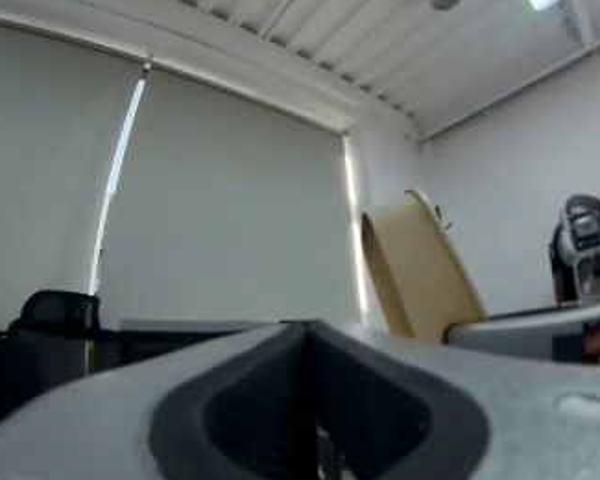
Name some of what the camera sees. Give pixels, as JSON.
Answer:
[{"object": "container", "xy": [418, 274]}]

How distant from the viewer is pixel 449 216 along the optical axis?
2608 mm

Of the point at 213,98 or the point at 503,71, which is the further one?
the point at 503,71

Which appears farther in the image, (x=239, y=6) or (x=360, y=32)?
(x=360, y=32)

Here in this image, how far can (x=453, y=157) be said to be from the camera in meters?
2.57

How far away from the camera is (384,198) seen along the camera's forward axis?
2.25m

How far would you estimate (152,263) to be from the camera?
1.37 m

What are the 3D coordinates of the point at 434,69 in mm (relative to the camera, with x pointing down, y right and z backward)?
(-1444, 1200, -1982)

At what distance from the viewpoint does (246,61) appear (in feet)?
5.49

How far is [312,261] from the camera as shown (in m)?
1.96

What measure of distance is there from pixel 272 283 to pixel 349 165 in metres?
1.26

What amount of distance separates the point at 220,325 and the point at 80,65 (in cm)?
178.8

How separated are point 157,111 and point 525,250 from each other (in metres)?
3.00

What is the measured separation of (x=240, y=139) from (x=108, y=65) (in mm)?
1016

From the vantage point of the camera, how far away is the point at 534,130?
75.22 inches

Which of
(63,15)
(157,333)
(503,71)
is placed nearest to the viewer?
(157,333)

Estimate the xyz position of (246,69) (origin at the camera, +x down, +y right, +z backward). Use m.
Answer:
(-1.191, -0.380, -1.685)

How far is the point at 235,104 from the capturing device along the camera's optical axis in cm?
180.2
